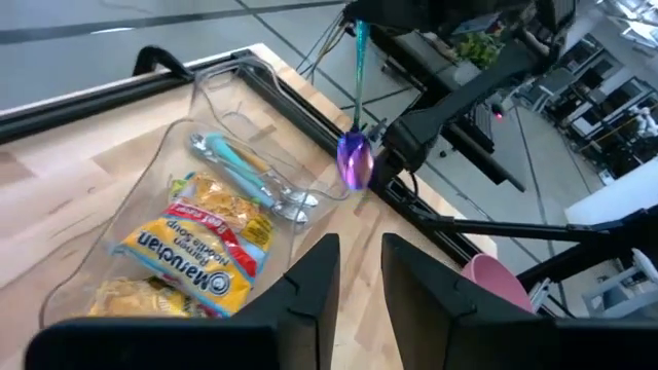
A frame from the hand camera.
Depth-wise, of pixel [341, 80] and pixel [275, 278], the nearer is pixel [275, 278].
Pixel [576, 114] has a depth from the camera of 4.73 m.
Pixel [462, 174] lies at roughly 3.07 m from the camera.
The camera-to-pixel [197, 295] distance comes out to 0.30 m.
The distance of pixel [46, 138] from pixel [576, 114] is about 5.88 m.
